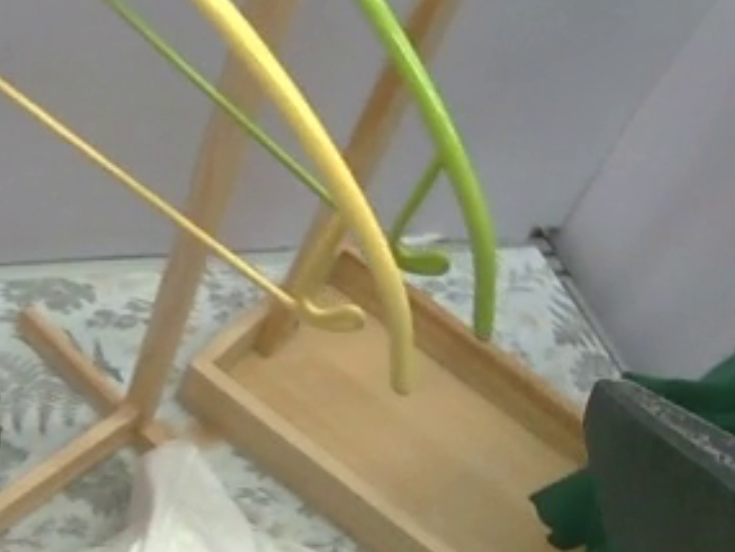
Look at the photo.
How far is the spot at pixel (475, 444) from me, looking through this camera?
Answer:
About 913 mm.
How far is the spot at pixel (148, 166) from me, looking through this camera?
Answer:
About 880 mm.
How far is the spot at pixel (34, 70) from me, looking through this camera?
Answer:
About 760 mm.
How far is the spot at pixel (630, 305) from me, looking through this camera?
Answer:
About 1129 mm.
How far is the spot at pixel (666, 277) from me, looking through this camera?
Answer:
About 1084 mm.
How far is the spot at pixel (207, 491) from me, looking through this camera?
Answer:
About 673 mm.
